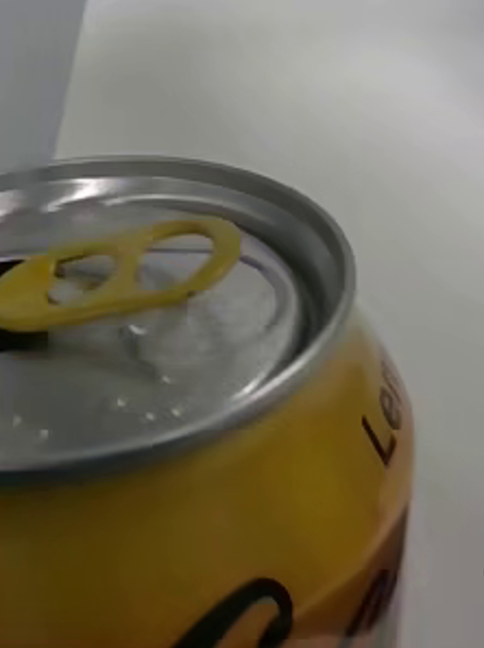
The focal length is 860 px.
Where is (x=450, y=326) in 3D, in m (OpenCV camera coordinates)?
(0.070, 0.000, 0.298)

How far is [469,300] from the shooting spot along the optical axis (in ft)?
1.022

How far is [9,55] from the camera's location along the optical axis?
169.9cm

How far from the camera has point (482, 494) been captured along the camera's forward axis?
0.762 feet

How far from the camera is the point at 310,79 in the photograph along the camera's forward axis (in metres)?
0.527

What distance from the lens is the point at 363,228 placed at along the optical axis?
14.21 inches

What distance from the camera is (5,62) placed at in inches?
67.15

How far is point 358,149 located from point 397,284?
0.430 feet

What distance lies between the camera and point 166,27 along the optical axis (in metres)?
0.647

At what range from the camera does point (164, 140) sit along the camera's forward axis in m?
0.453

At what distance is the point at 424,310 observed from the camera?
30.6cm

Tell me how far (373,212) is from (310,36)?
0.284 m

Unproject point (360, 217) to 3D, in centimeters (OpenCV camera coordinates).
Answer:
(5.0, -4.6, 36.9)

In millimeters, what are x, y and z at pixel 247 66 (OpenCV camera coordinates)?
(3, -168, 555)
